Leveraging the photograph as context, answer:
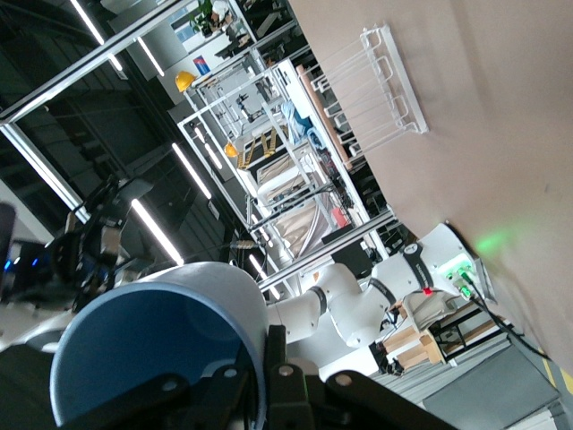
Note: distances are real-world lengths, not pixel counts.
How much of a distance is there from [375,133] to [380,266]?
0.406m

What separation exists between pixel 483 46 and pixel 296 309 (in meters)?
0.635

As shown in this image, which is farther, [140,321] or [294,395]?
[140,321]

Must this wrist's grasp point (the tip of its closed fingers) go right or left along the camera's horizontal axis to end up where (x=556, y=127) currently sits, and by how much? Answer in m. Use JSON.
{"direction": "right", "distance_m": 0.313}

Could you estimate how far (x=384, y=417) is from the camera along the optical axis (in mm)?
92

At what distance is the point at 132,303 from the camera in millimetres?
166

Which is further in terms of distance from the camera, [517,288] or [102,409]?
[517,288]

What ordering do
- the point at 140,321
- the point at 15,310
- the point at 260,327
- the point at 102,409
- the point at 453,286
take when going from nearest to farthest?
the point at 102,409 < the point at 260,327 < the point at 140,321 < the point at 15,310 < the point at 453,286

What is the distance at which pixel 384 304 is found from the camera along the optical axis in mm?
856

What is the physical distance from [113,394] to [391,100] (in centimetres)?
79.4

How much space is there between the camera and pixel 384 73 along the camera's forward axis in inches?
30.24

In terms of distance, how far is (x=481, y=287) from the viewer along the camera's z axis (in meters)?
0.886

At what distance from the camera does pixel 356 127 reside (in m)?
1.205

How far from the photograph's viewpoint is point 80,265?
401mm

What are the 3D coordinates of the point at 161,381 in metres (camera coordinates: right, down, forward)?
(-0.040, 0.052, 0.109)

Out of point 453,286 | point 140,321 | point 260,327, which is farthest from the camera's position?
point 453,286

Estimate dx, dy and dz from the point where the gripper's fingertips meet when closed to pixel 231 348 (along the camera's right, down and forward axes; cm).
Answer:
(-2.5, 2.4, 5.4)

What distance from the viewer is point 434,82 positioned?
23.50 inches

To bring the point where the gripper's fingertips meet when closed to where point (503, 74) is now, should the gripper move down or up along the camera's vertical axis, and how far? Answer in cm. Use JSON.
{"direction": "up", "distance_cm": 23.5}

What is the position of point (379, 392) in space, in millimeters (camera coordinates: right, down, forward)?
(27, 53, 103)

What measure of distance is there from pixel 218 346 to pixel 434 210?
881 mm

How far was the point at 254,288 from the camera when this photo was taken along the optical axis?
0.175 m

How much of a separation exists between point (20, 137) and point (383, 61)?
1356 millimetres

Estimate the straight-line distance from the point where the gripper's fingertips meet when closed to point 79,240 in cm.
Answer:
34.5

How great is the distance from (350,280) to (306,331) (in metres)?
0.184

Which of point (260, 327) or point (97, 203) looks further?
point (97, 203)

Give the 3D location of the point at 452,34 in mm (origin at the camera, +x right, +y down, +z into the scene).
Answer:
(228, -253, 478)
